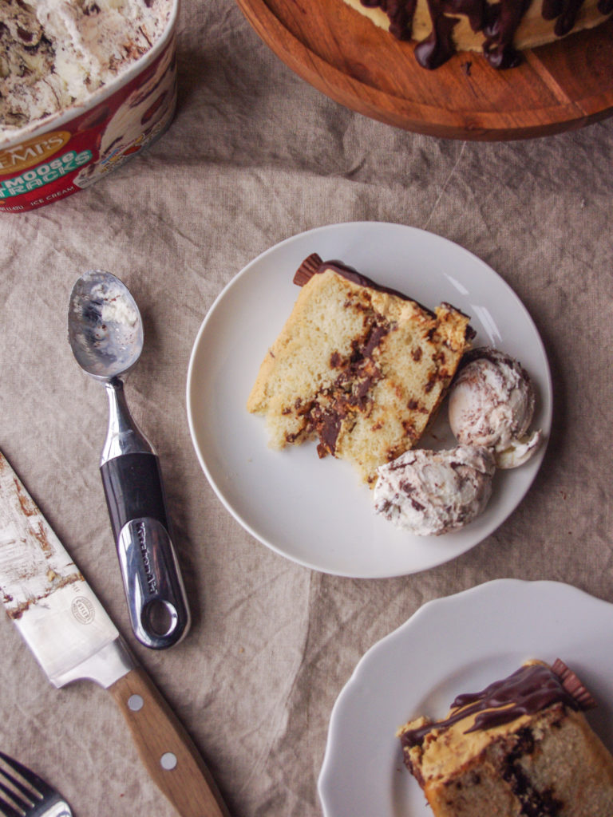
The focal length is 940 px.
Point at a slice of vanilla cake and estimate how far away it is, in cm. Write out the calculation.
Position in the image: (356, 368)
Endpoints: (268, 424), (454, 307)
Size in pixels = √((454 − 268)² + (424 − 307)²) = 220 px
True size ≈ 11.9 cm
Depth = focal length × true size / size in pixels = 940 × 11.9 / 220 = 50.8 cm
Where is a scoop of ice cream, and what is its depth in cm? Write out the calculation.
Position in the image: (435, 488)
Endpoints: (374, 503), (492, 474)
Size in pixels = √((492 − 374)² + (503 − 474)²) = 122 px
True size ≈ 6.3 cm
Depth = focal length × true size / size in pixels = 940 × 6.3 / 122 = 48.5 cm
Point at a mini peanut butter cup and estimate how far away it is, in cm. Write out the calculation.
Position in the image: (573, 685)
Endpoints: (554, 661), (591, 708)
Size in pixels = √((591 − 554)² + (708 − 661)²) = 60 px
True size ≈ 3.1 cm
Depth = focal length × true size / size in pixels = 940 × 3.1 / 60 = 48.6 cm
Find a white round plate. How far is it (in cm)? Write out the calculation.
Position in the image: (332, 486)
Endpoints: (266, 542), (433, 236)
Size in pixels = √((433 − 266)² + (542 − 236)²) = 349 px
True size ≈ 19.3 cm
Depth = focal length × true size / size in pixels = 940 × 19.3 / 349 = 52.0 cm
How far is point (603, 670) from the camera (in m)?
0.502
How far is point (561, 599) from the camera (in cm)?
50.1
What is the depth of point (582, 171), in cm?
55.1
